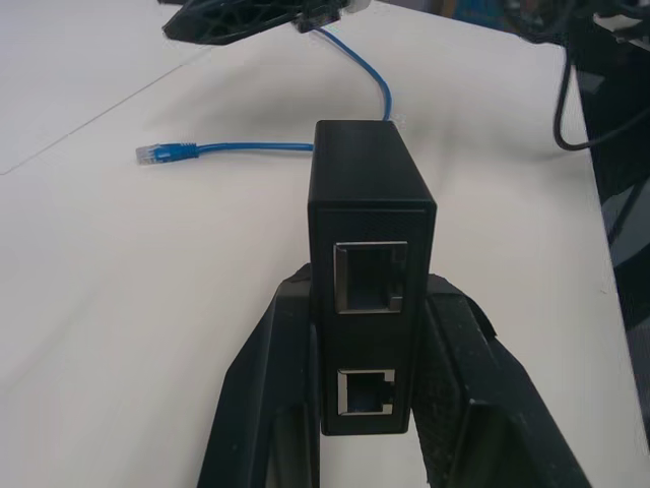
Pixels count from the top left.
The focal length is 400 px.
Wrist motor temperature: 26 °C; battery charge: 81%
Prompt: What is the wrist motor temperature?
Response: The wrist motor temperature is 26 °C.

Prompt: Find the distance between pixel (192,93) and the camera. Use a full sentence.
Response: Pixel (192,93) is at a depth of 12.3 inches.

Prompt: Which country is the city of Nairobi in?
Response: Nairobi is in Kenya.

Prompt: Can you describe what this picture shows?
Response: A black gripper holds a small black box with two square network-style ports above a white surface, where a blue cable with a clear plug lies near another dark gripper.

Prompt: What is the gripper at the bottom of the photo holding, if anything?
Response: It is holding a small black box with two ports on its end.

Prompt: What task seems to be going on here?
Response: Plugging a network cable into a box

